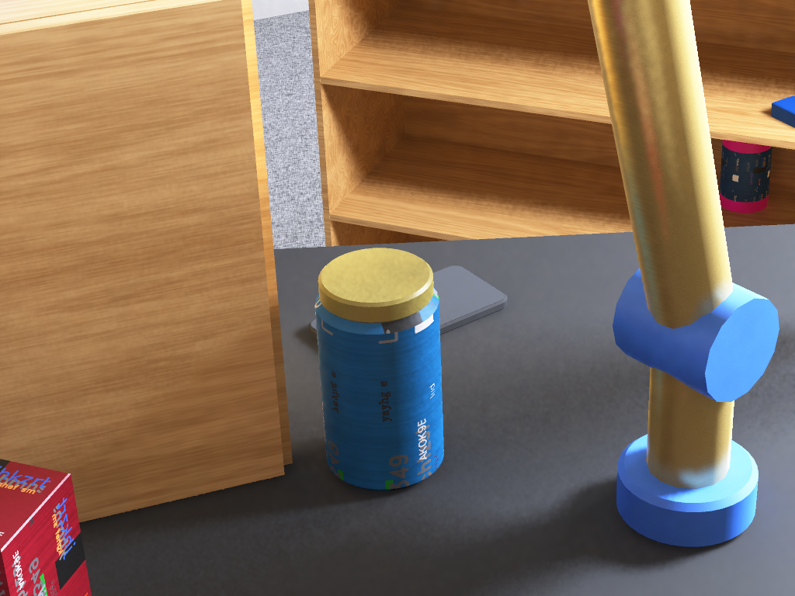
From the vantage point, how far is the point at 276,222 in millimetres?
2978

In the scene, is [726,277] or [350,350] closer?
[726,277]

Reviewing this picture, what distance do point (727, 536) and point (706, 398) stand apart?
0.097 meters

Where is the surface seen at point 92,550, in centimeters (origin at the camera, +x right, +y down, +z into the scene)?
(-19.4, 16.1, 110.3)

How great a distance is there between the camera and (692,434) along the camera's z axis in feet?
3.461

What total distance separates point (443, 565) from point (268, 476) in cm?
14.7

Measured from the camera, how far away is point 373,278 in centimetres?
109.4

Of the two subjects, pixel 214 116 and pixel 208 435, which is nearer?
pixel 214 116

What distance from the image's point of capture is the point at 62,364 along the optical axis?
1.063 m

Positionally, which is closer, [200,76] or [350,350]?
[200,76]

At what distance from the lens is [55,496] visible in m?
0.872

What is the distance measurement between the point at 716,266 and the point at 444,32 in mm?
1245

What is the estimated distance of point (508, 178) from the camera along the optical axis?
2.246 meters

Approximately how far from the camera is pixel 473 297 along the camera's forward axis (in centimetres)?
133.6

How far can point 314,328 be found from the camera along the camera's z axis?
1.307 meters

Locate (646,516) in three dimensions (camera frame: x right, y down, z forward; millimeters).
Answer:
(155, 136, 1078)

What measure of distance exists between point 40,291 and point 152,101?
5.33 inches

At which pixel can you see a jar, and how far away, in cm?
(380, 369), 108.7 cm
